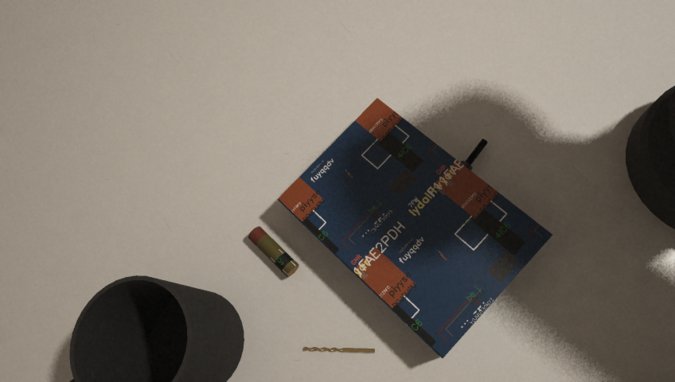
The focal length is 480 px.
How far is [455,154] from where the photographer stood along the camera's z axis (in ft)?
1.37

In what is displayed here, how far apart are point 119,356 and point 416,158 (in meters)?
0.28

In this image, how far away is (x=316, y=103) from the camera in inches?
17.90

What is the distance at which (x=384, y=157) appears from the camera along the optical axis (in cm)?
38.9

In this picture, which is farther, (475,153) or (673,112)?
(475,153)

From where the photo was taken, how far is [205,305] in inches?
13.74

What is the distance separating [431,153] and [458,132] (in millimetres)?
55

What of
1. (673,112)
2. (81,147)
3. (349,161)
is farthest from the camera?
(81,147)

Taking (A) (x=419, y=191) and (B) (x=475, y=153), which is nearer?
(A) (x=419, y=191)

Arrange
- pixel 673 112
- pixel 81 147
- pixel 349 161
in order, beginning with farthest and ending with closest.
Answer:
1. pixel 81 147
2. pixel 349 161
3. pixel 673 112

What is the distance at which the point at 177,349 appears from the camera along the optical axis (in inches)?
15.80

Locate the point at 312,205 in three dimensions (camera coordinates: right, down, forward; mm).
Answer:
(-20, 12, 387)

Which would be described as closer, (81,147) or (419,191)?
(419,191)

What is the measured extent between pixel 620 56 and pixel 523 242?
0.20 metres

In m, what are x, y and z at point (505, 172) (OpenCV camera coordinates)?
(0.142, -0.016, 0.405)

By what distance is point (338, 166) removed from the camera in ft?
1.29

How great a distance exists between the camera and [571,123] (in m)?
0.41

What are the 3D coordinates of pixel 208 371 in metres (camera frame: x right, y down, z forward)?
(-0.092, 0.129, 0.341)

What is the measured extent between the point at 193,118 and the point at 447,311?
11.85 inches

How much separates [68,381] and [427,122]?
38.7 centimetres

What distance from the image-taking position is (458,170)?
14.78 inches

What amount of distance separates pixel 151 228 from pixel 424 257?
0.25 m

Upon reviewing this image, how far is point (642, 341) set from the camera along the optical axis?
1.149 ft
